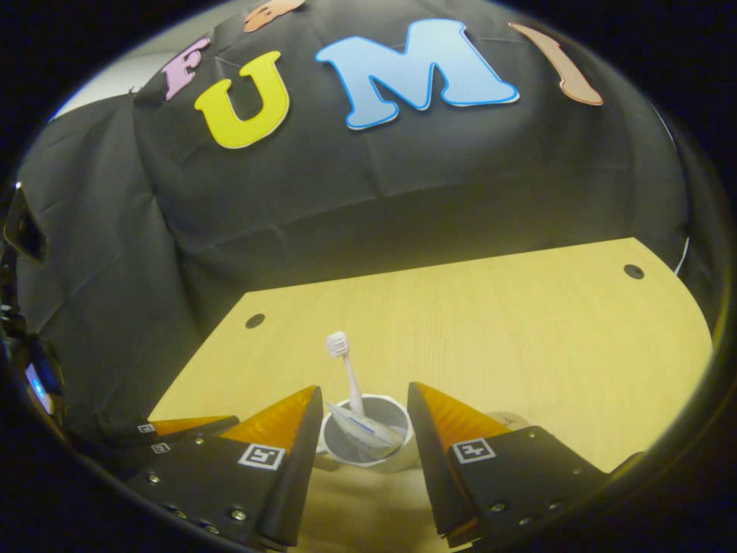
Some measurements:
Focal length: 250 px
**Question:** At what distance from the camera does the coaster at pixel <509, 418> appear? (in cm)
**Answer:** 20.0 centimeters

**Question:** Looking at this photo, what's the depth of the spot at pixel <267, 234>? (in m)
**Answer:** 0.639 meters

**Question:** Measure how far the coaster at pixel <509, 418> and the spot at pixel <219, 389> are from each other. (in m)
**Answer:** 0.495 meters

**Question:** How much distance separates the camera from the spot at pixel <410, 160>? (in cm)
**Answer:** 45.0 centimeters

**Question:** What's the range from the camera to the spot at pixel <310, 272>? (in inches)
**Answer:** 27.1 inches

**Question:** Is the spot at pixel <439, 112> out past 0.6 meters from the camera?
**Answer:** no

